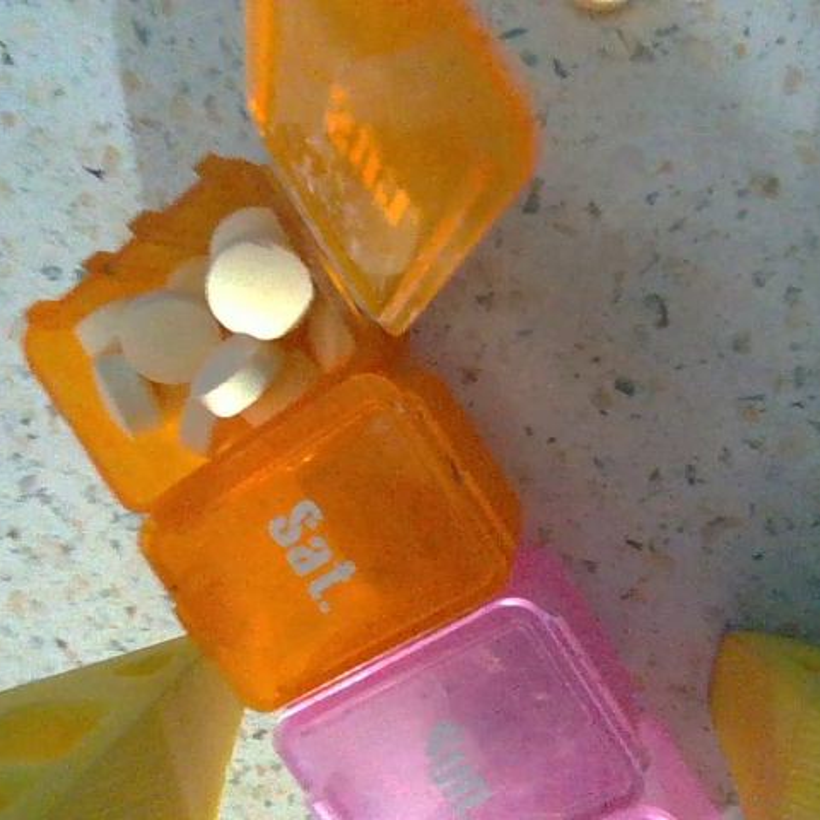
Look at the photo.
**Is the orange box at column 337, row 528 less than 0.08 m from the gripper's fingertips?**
yep

